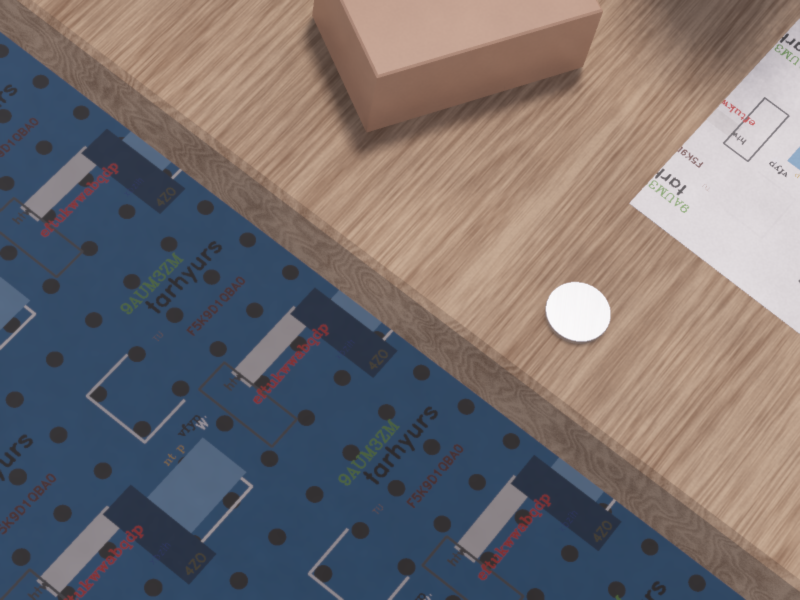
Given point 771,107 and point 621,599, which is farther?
point 621,599

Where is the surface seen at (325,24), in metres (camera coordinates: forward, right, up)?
(0.579, -0.022, 0.082)

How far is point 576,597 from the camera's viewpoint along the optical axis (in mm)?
1350

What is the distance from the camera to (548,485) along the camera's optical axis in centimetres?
138.4

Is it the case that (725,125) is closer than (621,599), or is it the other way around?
(725,125)

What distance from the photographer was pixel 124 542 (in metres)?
1.330

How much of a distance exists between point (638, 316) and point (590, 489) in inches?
33.10

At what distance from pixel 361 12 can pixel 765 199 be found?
5.21 inches

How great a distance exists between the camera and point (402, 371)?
4.625 feet

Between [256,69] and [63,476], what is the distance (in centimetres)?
81.1

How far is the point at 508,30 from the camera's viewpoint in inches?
22.00

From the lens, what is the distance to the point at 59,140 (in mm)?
1461

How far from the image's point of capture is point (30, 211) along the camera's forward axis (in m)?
1.432

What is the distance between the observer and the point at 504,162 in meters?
0.575

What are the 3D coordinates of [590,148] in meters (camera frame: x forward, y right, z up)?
(0.581, 0.057, 0.045)

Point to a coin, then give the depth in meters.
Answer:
(577, 313), 0.554 meters

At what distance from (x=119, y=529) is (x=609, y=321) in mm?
833
